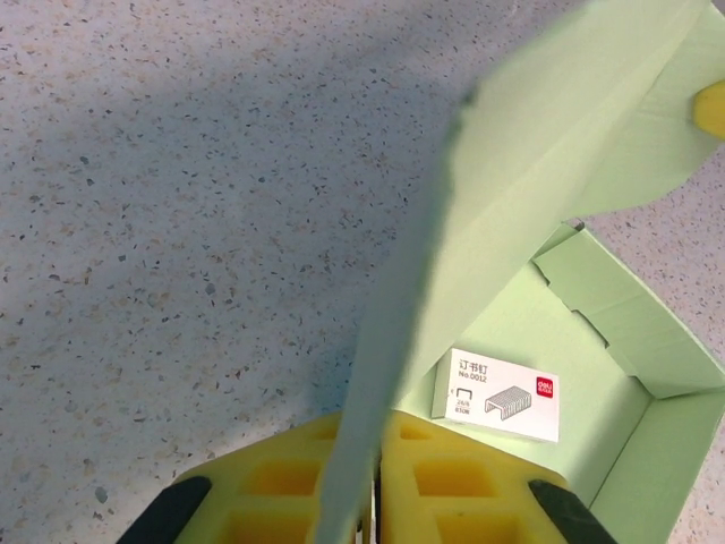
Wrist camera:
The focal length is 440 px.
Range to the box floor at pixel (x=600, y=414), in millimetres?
223 mm
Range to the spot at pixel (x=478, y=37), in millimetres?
317 mm
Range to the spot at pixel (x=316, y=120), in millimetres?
246 mm
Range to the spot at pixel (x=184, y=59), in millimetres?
237 mm
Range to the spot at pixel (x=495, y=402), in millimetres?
190 mm
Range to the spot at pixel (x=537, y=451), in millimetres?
205 mm
